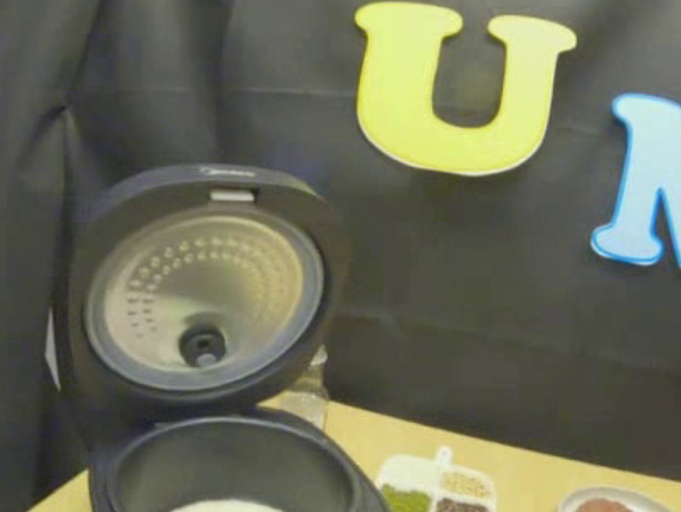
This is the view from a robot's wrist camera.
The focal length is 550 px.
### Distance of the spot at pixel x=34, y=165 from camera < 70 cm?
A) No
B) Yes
A

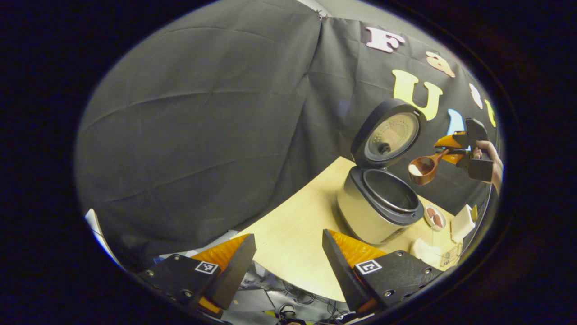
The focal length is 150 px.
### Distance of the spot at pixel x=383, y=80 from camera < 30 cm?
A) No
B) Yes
A

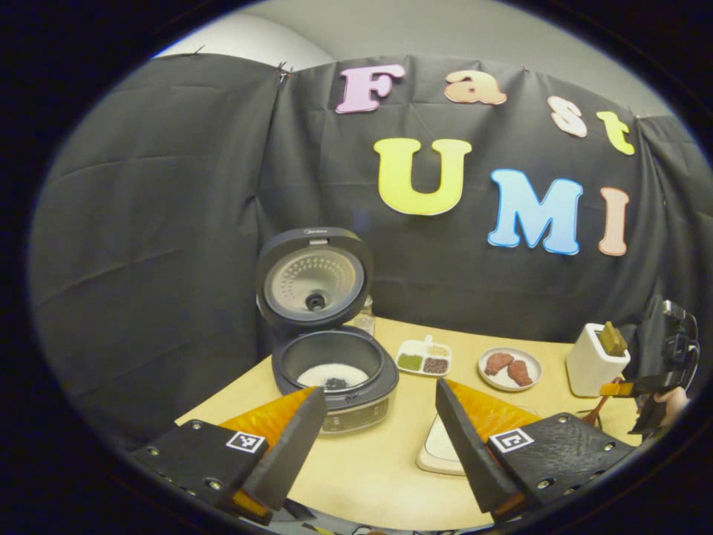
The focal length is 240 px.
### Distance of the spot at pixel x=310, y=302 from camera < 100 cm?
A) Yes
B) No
A

